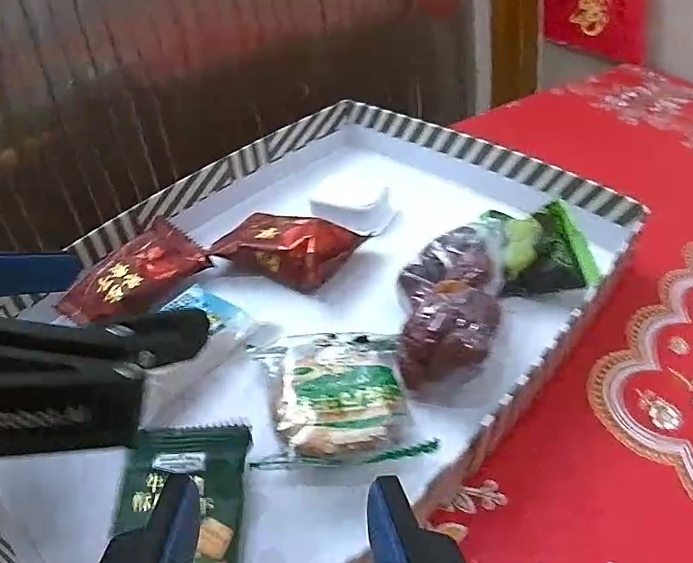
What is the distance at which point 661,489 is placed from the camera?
0.167m

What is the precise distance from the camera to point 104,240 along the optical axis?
0.269m

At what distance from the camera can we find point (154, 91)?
1.472 ft

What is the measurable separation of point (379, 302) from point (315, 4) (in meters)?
0.410

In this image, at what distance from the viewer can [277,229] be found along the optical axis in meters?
0.271

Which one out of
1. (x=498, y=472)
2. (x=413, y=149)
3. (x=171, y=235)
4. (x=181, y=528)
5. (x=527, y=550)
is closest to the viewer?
(x=181, y=528)

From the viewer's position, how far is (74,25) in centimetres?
36.7

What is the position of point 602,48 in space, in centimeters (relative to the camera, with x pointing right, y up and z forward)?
(36.3, 33.4, 62.2)

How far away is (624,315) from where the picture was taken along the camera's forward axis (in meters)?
0.239

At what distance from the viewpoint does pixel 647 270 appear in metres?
0.265

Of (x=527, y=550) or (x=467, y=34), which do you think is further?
(x=467, y=34)

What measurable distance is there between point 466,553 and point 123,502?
12.4cm

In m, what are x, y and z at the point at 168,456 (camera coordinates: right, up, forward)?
(-0.066, -0.065, 0.181)

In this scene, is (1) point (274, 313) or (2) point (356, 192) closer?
(1) point (274, 313)

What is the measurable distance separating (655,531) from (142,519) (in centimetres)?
19.0

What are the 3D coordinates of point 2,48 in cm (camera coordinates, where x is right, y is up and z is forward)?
(-27.1, 20.4, 33.3)

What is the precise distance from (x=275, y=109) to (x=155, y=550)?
526 mm

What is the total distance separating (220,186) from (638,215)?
0.243 meters

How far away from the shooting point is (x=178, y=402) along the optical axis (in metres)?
0.213

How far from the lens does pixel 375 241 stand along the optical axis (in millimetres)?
291

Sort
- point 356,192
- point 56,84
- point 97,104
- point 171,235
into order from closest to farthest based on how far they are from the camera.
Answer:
point 171,235, point 356,192, point 56,84, point 97,104

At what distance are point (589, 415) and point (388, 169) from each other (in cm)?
21.2

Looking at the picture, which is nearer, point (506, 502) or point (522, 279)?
point (506, 502)
